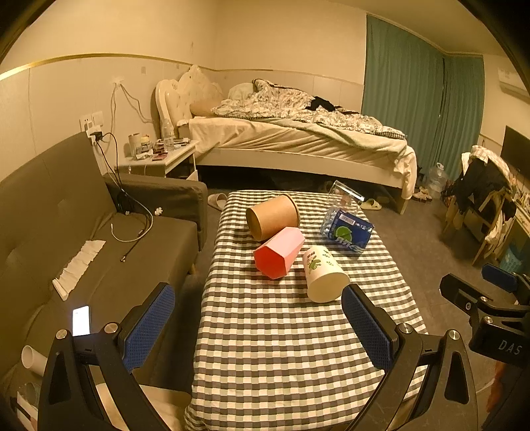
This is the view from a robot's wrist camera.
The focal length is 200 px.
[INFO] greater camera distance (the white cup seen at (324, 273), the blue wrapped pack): blue wrapped pack
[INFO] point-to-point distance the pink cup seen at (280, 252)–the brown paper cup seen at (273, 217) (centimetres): 9.4
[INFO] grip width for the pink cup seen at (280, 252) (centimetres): 5.7
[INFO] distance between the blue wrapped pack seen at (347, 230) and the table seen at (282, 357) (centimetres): 28.0
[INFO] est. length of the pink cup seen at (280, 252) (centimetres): 10.6
